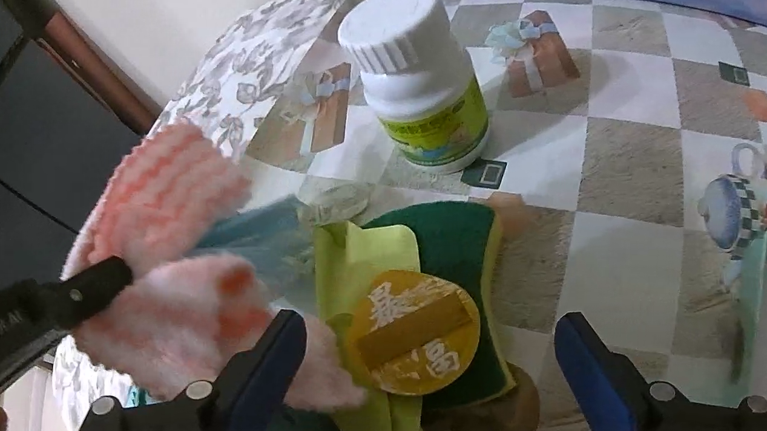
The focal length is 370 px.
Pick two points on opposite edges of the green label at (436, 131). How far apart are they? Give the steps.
Real size ≈ 5.2 cm
Edges: (400, 147), (486, 110)
Size in pixels = √((486 − 400)² + (147 − 110)²) = 94 px
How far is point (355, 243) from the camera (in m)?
0.183
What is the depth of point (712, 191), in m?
0.162
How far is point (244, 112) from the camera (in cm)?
33.9
